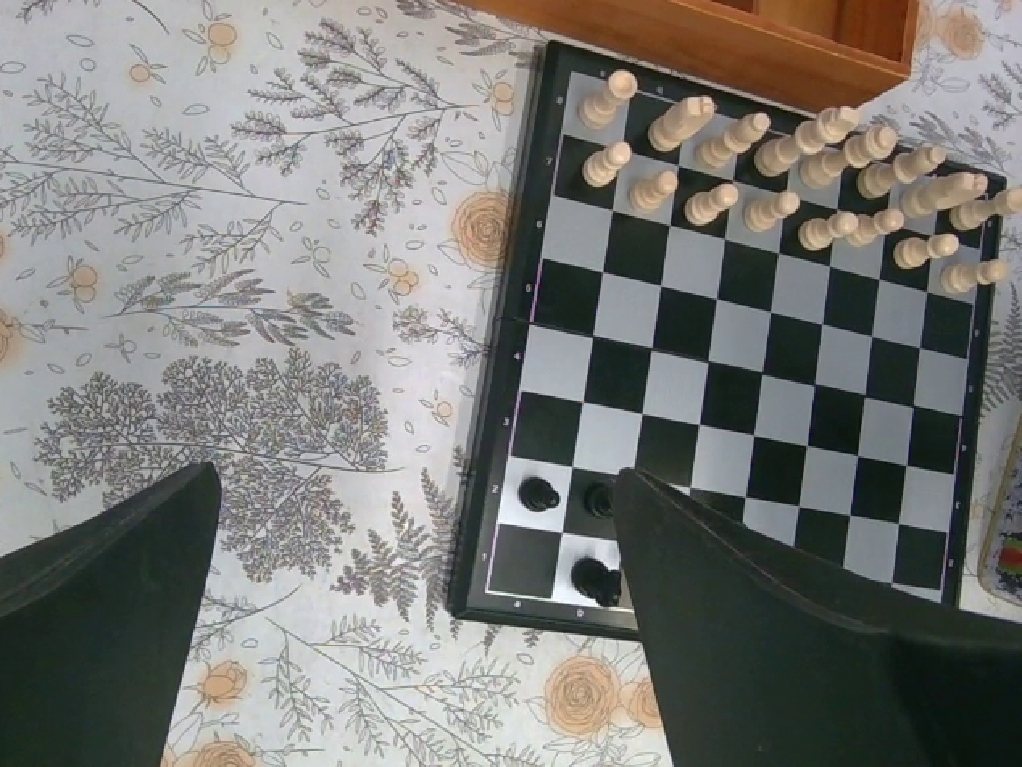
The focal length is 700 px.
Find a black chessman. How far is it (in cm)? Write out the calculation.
Location: (594, 579)
Edges: (572, 569), (619, 593)
Span in the image = √((619 − 572)² + (593 − 569)²) = 53 px
Physical span ≈ 2.5 cm
Depth = focal length × physical span / span in the image = 700 × 2.5 / 53 = 33.0 cm
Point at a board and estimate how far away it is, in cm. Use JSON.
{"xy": [740, 363], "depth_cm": 35.0}
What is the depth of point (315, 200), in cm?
32.8
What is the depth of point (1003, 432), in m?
0.40
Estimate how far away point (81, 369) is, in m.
0.30
